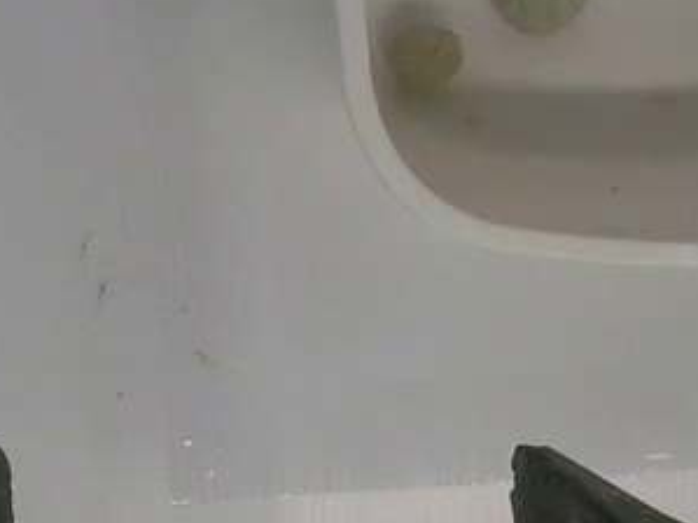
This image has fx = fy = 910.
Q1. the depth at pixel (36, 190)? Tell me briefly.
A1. It's 13.6 in away.

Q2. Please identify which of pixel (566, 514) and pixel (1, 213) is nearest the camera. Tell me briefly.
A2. That would be pixel (566, 514).

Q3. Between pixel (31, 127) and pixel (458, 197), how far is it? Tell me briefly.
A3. It's about 6.5 in.

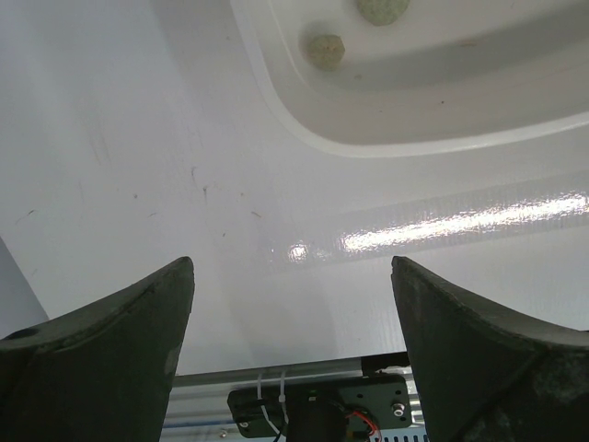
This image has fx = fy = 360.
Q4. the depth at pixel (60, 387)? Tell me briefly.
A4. It's 2.6 in away.

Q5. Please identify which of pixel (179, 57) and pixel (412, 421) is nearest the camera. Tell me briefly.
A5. That would be pixel (179, 57).

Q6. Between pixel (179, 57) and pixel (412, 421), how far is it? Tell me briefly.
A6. It's about 16.8 in.

